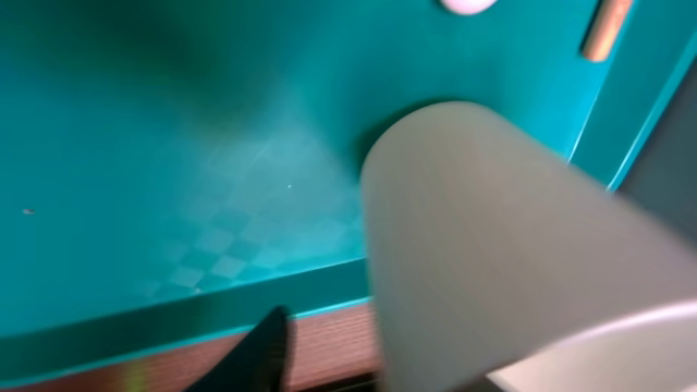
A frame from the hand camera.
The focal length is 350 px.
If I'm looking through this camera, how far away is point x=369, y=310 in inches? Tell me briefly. About 8.0 inches.
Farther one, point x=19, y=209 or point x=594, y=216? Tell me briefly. point x=19, y=209
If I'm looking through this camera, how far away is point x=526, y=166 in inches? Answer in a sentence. Its depth is about 3.1 inches.
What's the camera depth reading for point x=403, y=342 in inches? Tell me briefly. Looks like 2.7 inches.
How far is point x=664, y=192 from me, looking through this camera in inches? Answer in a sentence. That's 5.2 inches.
